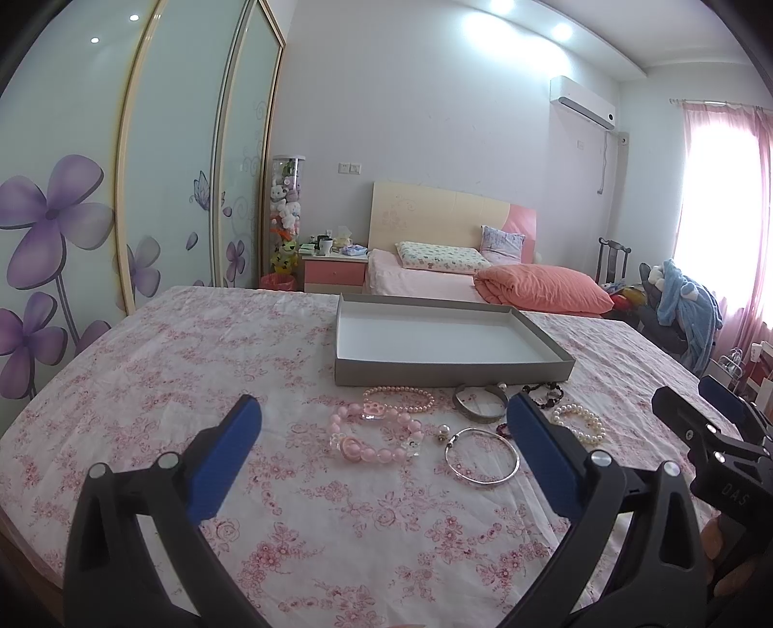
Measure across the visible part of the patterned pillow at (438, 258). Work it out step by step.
Actual size ≈ 66.8 cm
Edges: (398, 254), (490, 263)
Size in pixels = √((490 − 398)² + (263 − 254)²) = 92 px
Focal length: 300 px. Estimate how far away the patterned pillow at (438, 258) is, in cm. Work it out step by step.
Distance from the camera = focal length × actual size ÷ size in pixels = 300 × 66.8 ÷ 92 = 217.8 cm
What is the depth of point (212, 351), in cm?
34.2
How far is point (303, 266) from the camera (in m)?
2.102
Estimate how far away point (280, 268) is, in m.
2.165
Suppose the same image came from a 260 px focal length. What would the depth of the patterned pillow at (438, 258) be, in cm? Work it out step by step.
Distance from the camera = focal length × actual size ÷ size in pixels = 260 × 66.8 ÷ 92 = 188.8 cm
